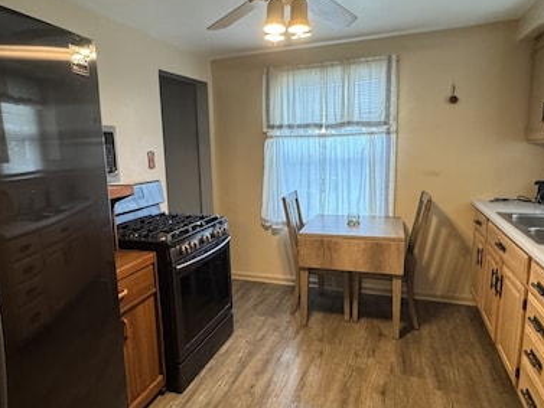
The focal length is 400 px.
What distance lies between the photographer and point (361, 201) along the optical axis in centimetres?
372

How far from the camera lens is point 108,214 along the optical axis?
4.78 feet

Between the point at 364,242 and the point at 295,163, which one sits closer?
the point at 364,242

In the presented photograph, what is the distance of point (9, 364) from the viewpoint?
1019mm

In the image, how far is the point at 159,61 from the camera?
3215mm

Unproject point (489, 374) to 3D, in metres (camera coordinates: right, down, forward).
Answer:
(1.33, 1.05, 2.51)

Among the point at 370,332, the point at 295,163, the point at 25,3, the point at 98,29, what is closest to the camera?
the point at 25,3

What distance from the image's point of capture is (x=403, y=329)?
3.11 meters

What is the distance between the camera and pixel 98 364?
1.40 metres

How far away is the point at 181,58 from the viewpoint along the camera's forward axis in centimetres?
354

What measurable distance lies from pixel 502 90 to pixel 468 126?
36 cm

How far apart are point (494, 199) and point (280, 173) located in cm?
184

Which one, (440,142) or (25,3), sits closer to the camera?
(25,3)

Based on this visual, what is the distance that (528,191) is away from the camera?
331 cm

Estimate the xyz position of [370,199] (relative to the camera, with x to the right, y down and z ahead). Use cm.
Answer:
(89, -4, 370)

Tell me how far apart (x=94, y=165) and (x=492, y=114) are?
315 cm

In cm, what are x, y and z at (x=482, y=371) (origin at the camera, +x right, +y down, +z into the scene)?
(130, 104, 254)

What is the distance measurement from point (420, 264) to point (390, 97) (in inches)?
59.4

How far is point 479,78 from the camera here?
10.9 ft

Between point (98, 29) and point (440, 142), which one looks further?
point (440, 142)

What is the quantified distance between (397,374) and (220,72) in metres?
3.10

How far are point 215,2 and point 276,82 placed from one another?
4.51 feet

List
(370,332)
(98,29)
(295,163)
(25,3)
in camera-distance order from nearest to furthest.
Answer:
(25,3), (98,29), (370,332), (295,163)
